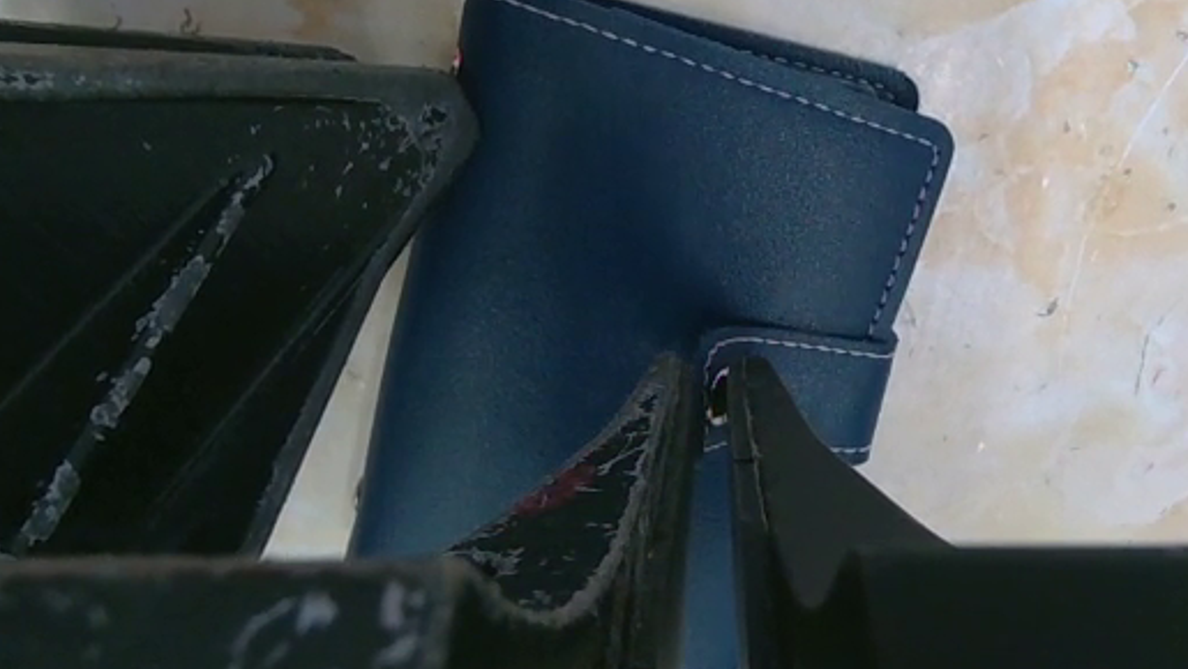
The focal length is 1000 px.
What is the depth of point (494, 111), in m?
0.151
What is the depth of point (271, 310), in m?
0.115
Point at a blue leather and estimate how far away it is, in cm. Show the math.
Position in the image: (681, 215)
Endpoints: (415, 260), (888, 362)
Size in pixels = sqrt((888 - 415)**2 + (362 - 260)**2) = 484 px
Actual size ~ 7.7 cm
Distance from the camera = focal length * actual size / size in pixels = 1000 * 7.7 / 484 = 15.9 cm
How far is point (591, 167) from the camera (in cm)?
15.3
